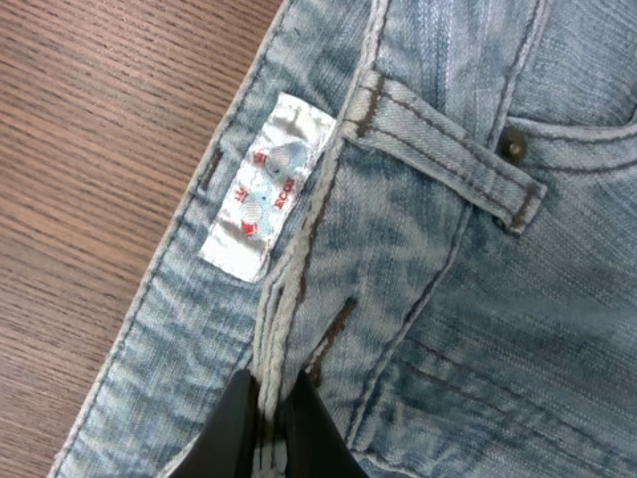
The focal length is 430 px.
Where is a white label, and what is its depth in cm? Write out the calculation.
Location: (282, 154)
Opposite edges: (227, 273), (307, 103)
Size in the image = √((307 − 227)² + (273 − 103)²) = 188 px
Physical size ≈ 5.3 cm
Depth = focal length × physical size / size in the image = 430 × 5.3 / 188 = 12.1 cm
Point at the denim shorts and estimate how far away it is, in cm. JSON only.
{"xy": [477, 290], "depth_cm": 12.7}
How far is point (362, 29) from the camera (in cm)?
11.7
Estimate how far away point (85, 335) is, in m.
0.137
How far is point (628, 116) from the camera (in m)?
0.120
